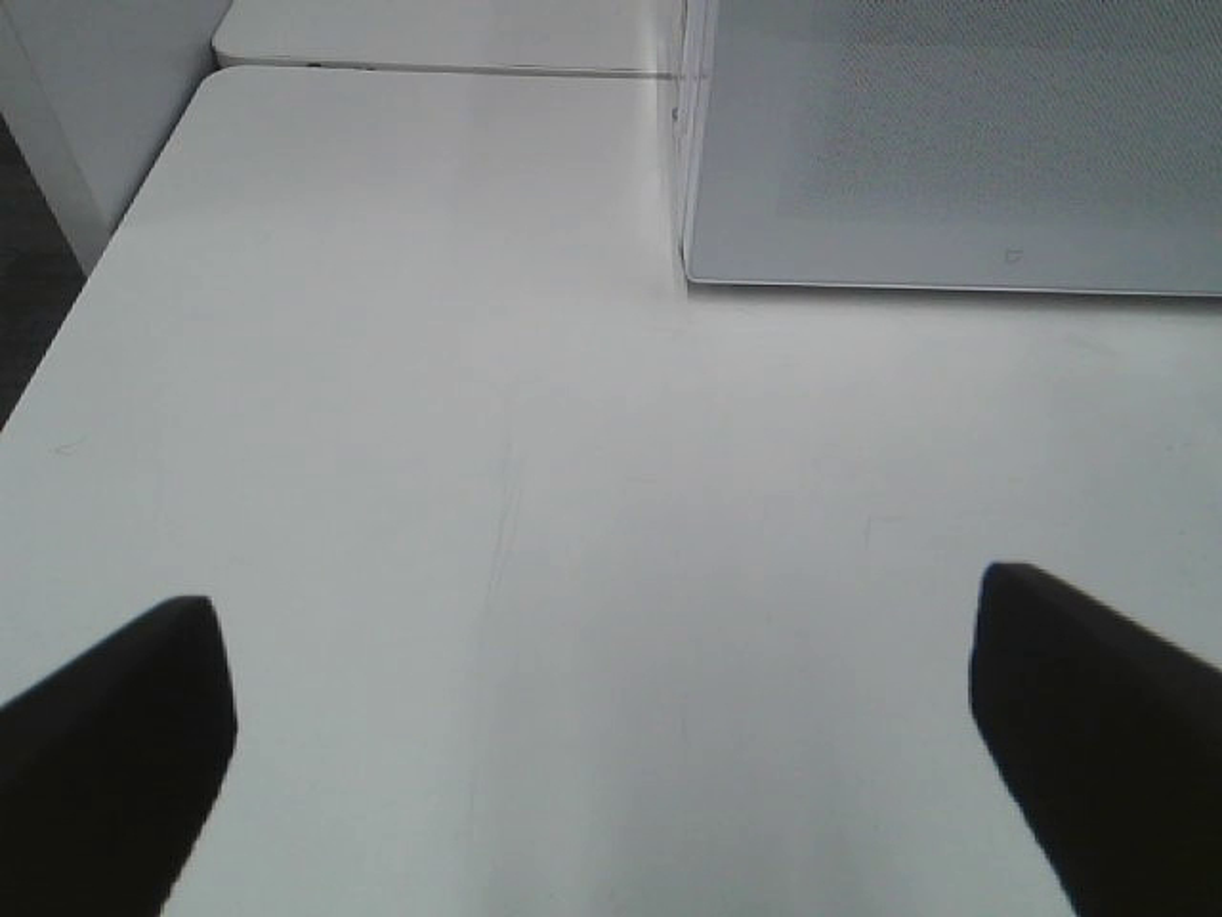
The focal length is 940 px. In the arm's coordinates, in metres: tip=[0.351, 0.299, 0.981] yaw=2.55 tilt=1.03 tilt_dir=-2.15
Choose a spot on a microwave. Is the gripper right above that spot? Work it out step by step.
Microwave: pixel (948, 144)
Spot straight below the gripper: below the picture
Gap right in the picture ~ 0.169 m
Gap up in the picture ~ 0.349 m
Picture right, in the arm's axes = (cos(yaw), sin(yaw)) = (cos(2.55), sin(2.55)) = (-0.830, 0.558)
Picture up, in the arm's axes = (-sin(yaw), cos(yaw)) = (-0.558, -0.830)
Move = gap right * picture right + gap up * picture up = 0.169 * (-0.830, 0.558) + 0.349 * (-0.558, -0.830) = (-0.335, -0.195) m
Goal = tip + move = (0.351, 0.299) + (-0.335, -0.195) = (0.016, 0.104) m
Distance to move = sqrt((-0.335)**2 + (-0.195)**2) = 0.388 m
Lined up (within 0.02 m)? 0.388 >= 0.02, so no
